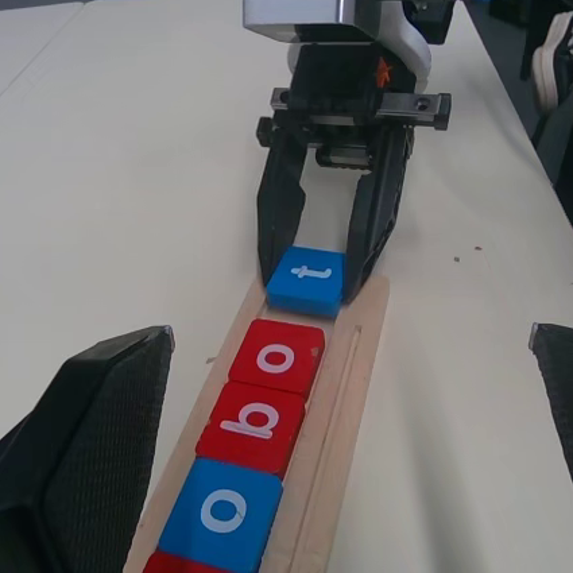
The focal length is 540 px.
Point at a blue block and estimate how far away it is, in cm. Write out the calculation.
Position in the image: (219, 525)
Edges: (206, 563), (236, 467)
Size in the image = sqrt((236 - 206)^2 + (563 - 467)^2) = 101 px
Real size: about 2.9 cm
Depth = focal length * real size / size in the image = 540 * 2.9 / 101 = 15.5 cm
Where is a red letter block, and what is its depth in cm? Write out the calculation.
Position in the image: (254, 424)
Edges: (210, 415), (296, 438)
Size in the image = sqrt((296 - 210)^2 + (438 - 415)^2) = 89 px
Real size: about 3.1 cm
Depth = focal length * real size / size in the image = 540 * 3.1 / 89 = 18.8 cm
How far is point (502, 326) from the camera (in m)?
0.218
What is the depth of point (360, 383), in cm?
20.0
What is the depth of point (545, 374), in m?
0.100
